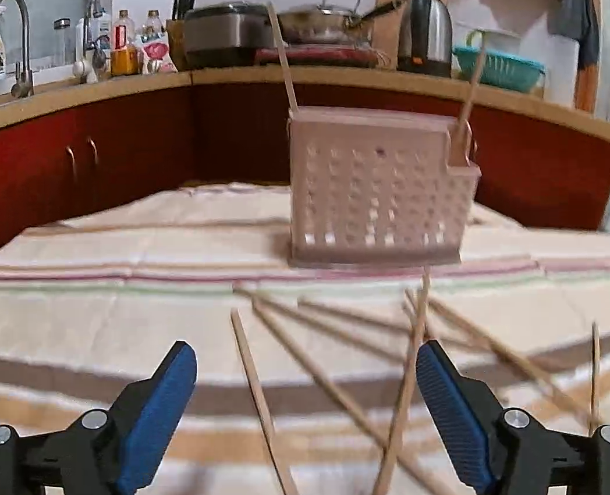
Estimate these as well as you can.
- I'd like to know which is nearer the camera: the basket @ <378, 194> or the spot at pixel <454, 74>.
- The basket @ <378, 194>
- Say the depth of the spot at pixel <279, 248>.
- 383 mm
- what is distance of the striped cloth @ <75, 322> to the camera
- 261 mm
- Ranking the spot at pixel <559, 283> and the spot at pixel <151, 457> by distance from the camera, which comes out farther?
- The spot at pixel <559, 283>
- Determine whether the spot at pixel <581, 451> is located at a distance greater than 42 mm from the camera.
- Yes
